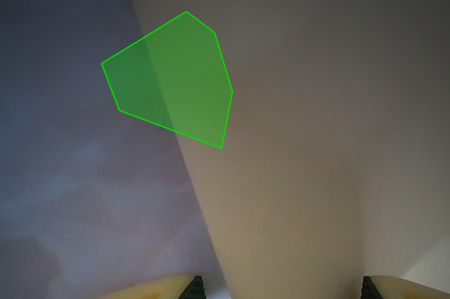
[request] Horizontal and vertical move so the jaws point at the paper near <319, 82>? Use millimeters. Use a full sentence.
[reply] The horizontal and vertical correction to target the paper near <319, 82> is 8 mm right and 41 mm up.
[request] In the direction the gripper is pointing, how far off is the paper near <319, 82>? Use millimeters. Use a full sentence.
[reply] The approach depth from the fingertips to the paper near <319, 82> is about 17 mm.
